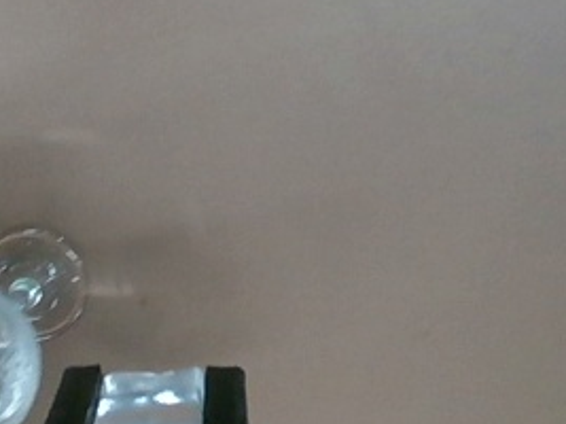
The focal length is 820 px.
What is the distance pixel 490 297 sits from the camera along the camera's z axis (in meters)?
0.513

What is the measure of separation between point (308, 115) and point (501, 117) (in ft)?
0.372

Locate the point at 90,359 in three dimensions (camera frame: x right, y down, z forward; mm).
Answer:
(-120, 90, 512)

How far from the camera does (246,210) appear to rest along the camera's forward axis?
0.498 meters

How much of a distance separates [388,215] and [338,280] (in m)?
0.050

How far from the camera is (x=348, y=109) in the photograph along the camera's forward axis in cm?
48.9

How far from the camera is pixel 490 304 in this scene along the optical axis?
1.686 feet

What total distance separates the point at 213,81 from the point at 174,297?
0.134 meters

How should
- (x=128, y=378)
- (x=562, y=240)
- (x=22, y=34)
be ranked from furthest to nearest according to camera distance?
(x=562, y=240), (x=22, y=34), (x=128, y=378)

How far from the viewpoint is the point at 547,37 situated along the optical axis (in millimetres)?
486

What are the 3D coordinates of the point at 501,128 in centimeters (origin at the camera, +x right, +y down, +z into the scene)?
(12.8, -5.0, 49.5)

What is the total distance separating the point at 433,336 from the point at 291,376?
0.292 ft

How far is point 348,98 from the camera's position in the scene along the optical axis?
0.488 metres

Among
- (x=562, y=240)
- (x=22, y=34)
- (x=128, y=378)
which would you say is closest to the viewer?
(x=128, y=378)

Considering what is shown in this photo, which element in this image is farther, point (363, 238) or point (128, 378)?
point (363, 238)

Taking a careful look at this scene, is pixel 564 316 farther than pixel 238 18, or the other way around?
pixel 564 316

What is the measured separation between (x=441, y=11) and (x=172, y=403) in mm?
374

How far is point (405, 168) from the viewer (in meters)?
0.497

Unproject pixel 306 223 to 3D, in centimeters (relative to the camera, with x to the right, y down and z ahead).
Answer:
(1.3, 0.6, 50.1)

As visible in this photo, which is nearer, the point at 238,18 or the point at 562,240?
the point at 238,18

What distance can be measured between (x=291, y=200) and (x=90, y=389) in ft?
1.158

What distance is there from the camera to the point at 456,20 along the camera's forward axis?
0.482m

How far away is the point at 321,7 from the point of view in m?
0.478
